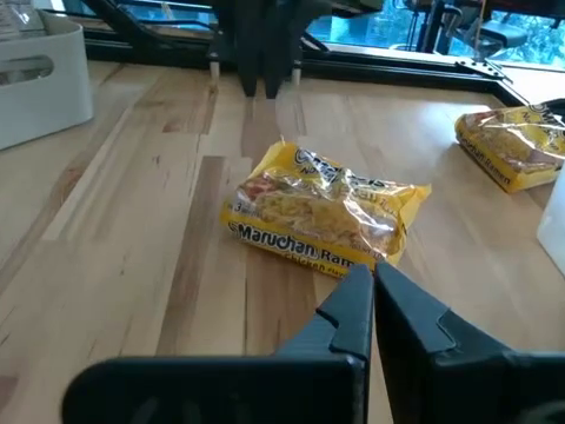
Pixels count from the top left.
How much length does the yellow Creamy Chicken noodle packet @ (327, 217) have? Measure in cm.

11.6

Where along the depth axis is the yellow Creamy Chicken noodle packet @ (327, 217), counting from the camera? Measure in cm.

24.3

